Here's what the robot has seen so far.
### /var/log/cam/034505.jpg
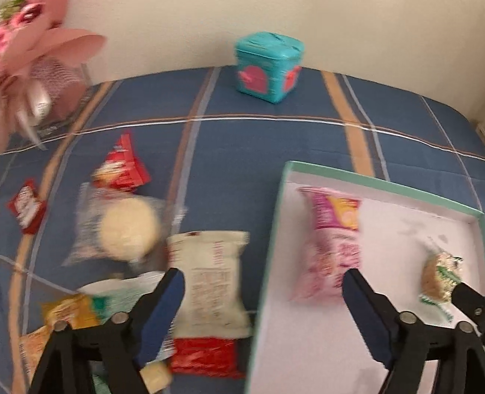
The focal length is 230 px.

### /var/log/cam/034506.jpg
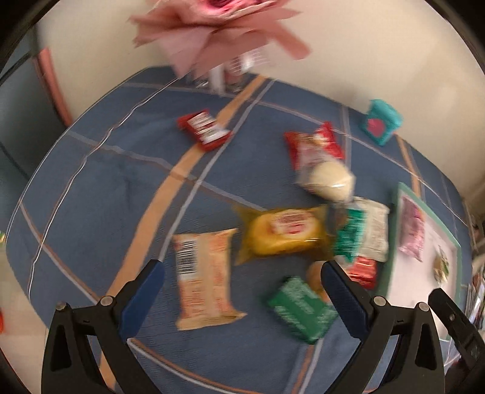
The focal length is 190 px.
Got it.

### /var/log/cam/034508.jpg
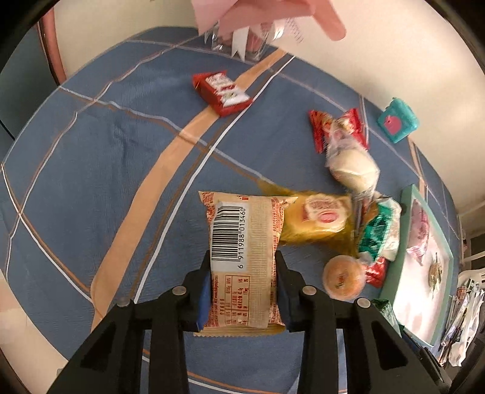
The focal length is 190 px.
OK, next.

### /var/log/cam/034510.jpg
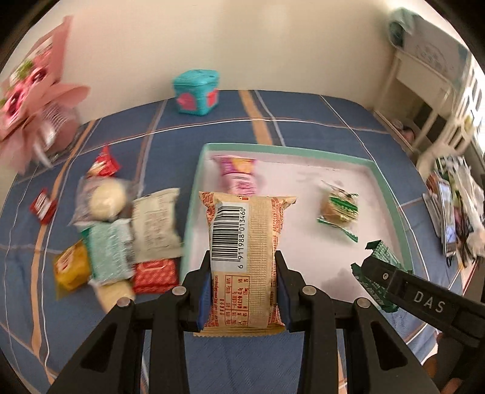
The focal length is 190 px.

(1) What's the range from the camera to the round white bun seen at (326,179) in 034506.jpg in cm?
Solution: 20.9 cm.
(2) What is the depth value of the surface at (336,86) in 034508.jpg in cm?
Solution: 31.5 cm.
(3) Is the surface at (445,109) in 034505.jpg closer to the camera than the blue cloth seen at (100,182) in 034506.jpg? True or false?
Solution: False.
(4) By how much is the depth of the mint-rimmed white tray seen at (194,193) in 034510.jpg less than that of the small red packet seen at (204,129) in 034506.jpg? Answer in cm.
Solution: 4.6 cm.
